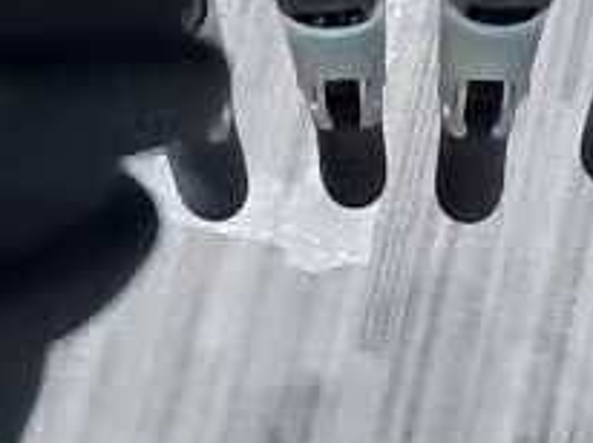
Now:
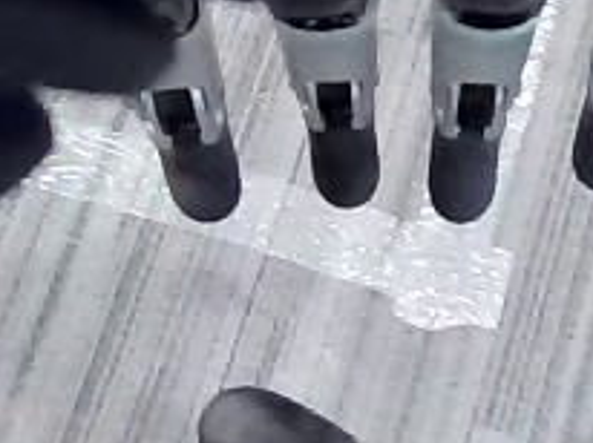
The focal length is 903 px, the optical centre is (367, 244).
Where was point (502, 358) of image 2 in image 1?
[372, 289]
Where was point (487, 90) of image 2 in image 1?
on the gripper
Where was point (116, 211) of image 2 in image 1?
hidden
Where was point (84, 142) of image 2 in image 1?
hidden
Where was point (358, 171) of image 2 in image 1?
on the gripper
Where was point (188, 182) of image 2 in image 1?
on the gripper
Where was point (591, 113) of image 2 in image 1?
on the gripper
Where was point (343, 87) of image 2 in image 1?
on the gripper
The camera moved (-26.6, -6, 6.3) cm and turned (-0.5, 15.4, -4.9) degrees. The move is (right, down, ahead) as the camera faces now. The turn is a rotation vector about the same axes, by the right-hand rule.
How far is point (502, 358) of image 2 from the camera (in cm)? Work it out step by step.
In image 1: (372, 289)
Lens distortion: small
With the camera's turn undone = (372, 289) rotated by (0.5, -15.4, 4.9) degrees = (120, 272)
Disparity in x = 120 - 502 = -382 px
Pixels from centre = 120 - 367 = -247 px
Depth = (focal length · move right - pixels from centre · move ahead) / disparity = (903 · (-26.6) - (-247) · 6.3) / (-382) = (-24019.8 - (-1556.1)) / (-382) = -22463.7 / (-382) = 58.8 cm
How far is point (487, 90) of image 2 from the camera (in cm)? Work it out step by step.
In image 1: it moves with the camera, so can't triangulate
Depth by eye ≈ 15.7 cm
